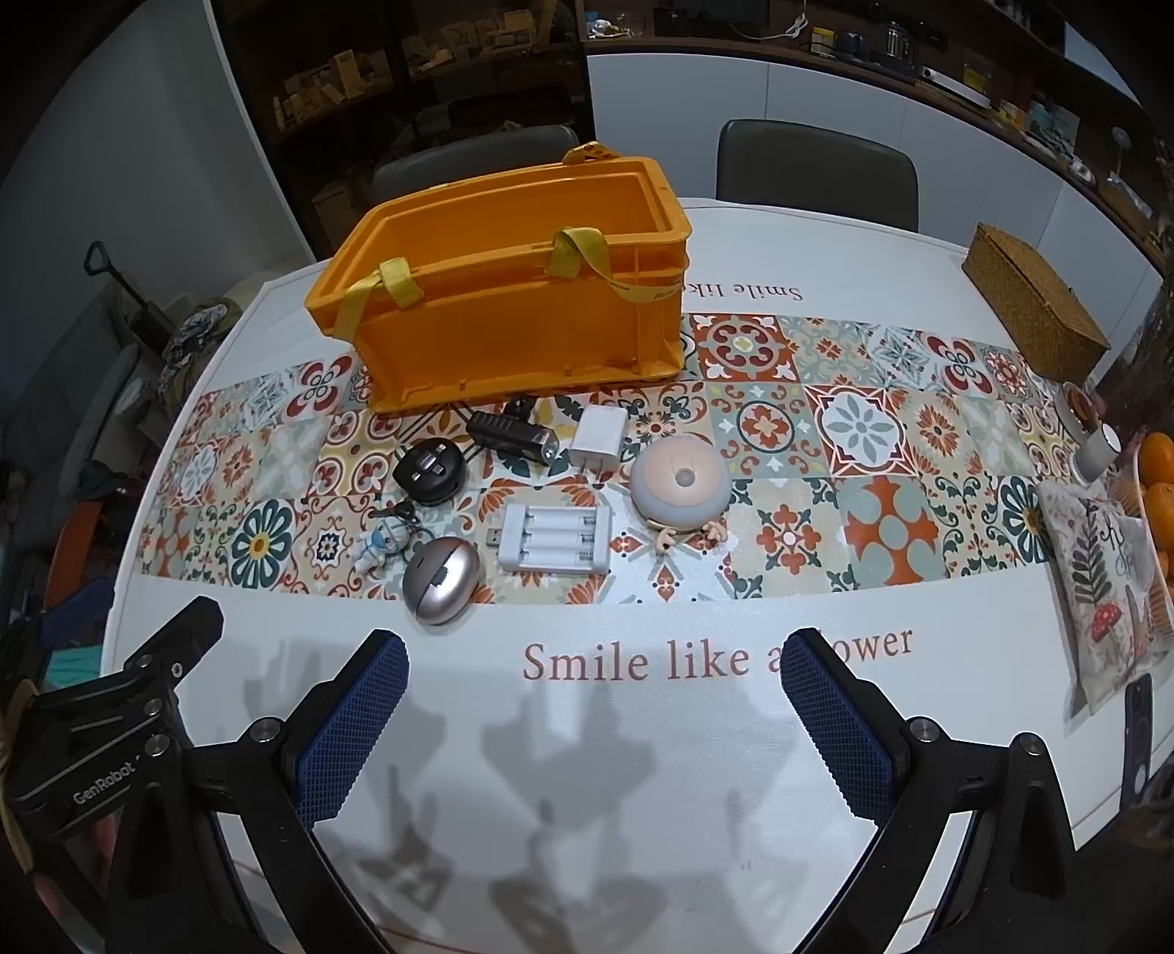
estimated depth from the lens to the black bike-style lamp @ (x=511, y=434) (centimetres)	33.8
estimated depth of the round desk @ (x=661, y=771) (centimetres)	24.3
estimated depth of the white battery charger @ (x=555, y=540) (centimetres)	31.5
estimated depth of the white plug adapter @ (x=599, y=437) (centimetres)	33.5
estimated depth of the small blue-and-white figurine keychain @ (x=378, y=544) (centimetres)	30.9
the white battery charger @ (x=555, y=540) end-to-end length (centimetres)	7.6
